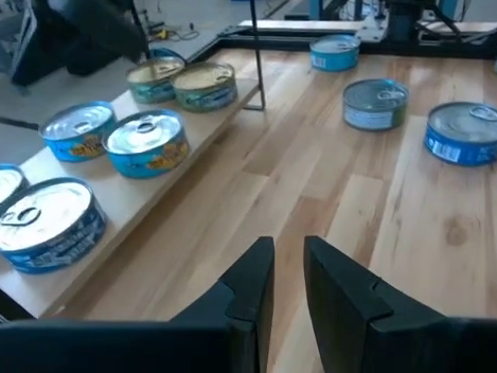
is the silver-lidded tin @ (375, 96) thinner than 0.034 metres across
No.
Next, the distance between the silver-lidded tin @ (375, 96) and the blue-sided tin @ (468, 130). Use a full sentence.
The segment joining the silver-lidded tin @ (375, 96) and the blue-sided tin @ (468, 130) has a length of 0.124 metres.
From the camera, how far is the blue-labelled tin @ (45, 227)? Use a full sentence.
From where the picture was taken, the blue-labelled tin @ (45, 227) is about 0.270 metres away.
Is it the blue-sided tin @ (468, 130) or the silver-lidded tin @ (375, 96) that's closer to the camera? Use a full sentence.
Between the blue-sided tin @ (468, 130) and the silver-lidded tin @ (375, 96), the lens is nearest to the blue-sided tin.
